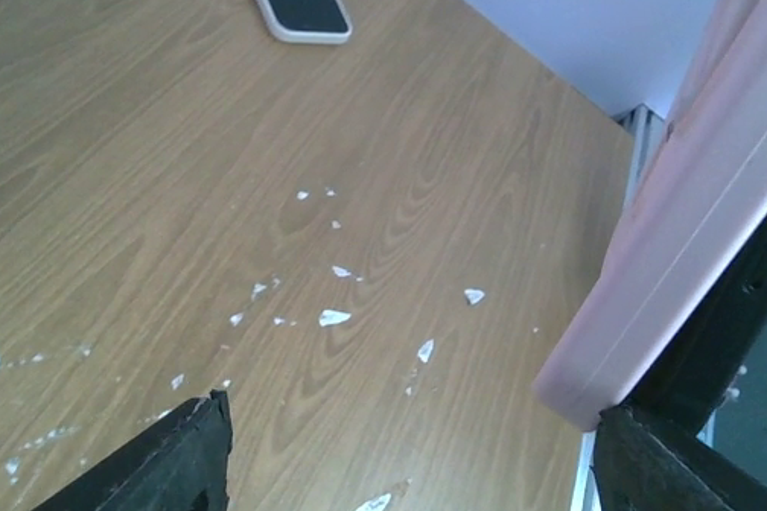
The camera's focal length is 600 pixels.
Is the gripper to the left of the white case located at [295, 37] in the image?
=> nope
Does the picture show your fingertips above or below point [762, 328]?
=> below
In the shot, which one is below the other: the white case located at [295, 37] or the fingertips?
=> the fingertips
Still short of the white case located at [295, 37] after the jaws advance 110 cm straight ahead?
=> nope
